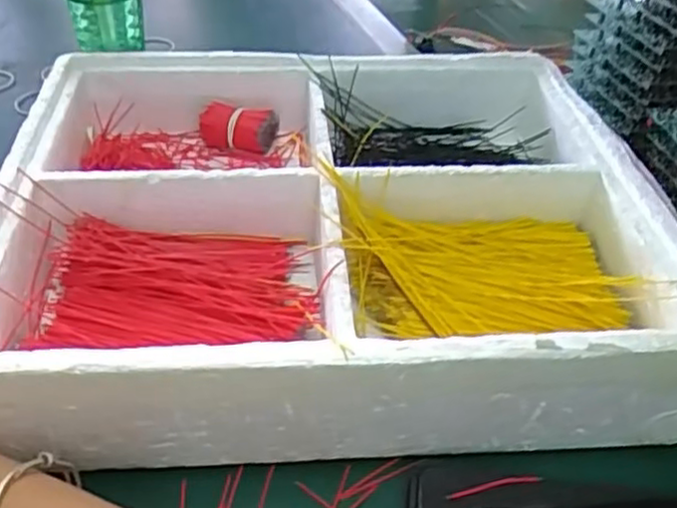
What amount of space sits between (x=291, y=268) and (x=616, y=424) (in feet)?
0.65

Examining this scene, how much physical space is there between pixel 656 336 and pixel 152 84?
0.40 meters

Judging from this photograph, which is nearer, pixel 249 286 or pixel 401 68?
pixel 249 286

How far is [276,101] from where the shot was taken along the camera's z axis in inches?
21.63

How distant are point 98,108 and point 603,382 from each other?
40.6cm

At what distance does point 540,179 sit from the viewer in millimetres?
444

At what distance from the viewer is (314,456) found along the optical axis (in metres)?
0.36

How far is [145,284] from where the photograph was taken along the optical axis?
1.329ft

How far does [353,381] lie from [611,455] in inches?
5.86

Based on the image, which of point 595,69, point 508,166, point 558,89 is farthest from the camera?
point 595,69

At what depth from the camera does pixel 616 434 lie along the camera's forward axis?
36.4cm

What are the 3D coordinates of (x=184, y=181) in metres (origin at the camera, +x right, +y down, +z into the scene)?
(-0.093, -0.044, 0.426)

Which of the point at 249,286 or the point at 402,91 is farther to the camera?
the point at 402,91

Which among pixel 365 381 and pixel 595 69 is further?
pixel 595 69

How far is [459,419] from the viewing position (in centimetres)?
34.6

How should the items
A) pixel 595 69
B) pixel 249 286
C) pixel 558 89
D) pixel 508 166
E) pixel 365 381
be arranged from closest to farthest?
pixel 365 381 < pixel 249 286 < pixel 508 166 < pixel 558 89 < pixel 595 69

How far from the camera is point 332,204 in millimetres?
408

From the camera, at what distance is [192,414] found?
325 mm

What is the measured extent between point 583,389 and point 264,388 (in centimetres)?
15.1

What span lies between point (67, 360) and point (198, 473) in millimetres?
94

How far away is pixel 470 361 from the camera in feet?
1.04

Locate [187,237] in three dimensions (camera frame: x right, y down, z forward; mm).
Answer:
(-95, -10, 442)

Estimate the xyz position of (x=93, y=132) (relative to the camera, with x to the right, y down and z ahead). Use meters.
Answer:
(-0.186, -0.092, 0.533)
